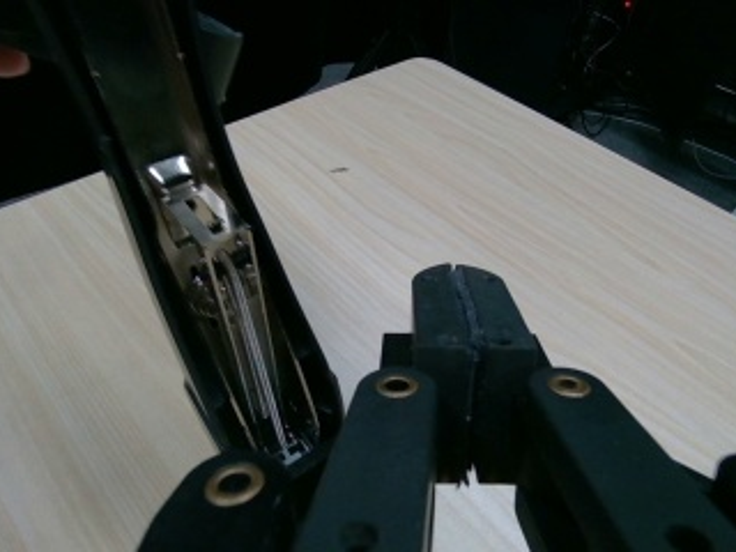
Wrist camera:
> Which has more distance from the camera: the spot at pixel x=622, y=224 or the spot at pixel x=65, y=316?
The spot at pixel x=622, y=224.
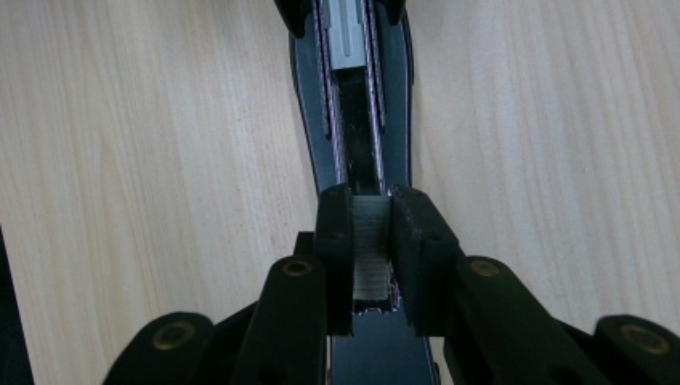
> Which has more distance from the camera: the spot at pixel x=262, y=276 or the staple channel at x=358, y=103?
The spot at pixel x=262, y=276.
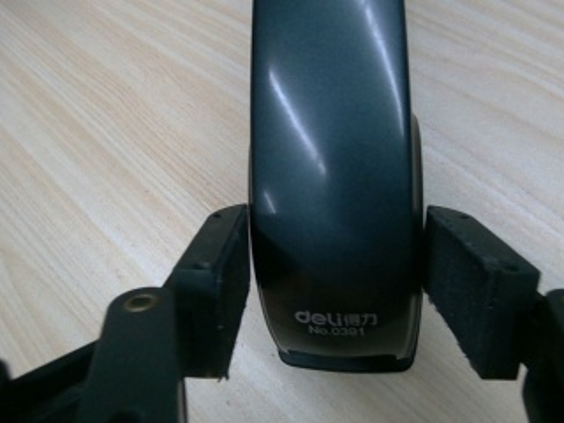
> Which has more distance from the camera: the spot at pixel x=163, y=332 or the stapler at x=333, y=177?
The stapler at x=333, y=177.
